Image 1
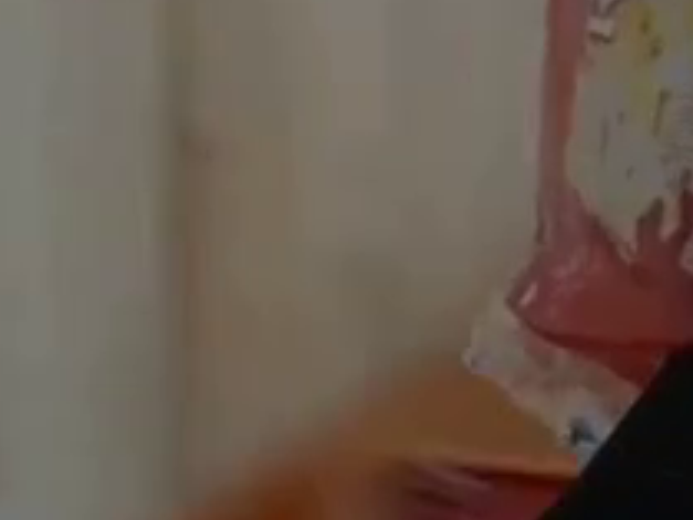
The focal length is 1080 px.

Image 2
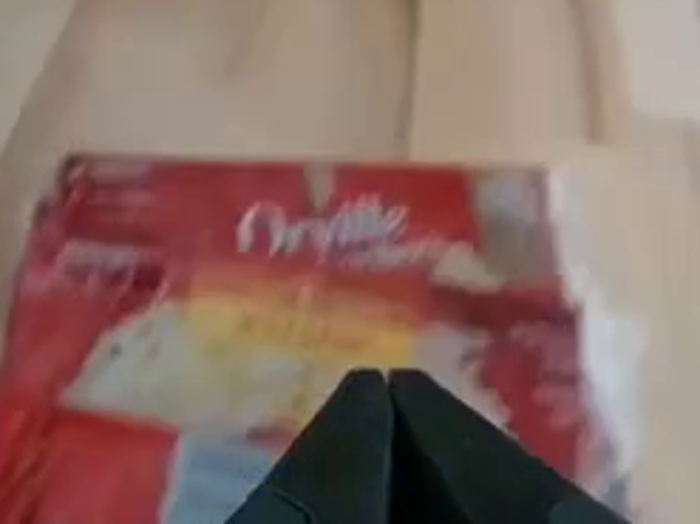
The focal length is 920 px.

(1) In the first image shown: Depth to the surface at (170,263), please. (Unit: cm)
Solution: 33.1cm
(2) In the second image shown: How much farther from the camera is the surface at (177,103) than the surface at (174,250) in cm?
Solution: 7.4cm
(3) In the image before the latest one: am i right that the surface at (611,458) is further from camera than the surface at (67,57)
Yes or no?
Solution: no
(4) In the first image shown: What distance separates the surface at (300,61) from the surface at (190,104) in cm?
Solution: 3.4cm
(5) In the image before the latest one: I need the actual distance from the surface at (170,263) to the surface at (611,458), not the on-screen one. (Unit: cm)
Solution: 26.5cm
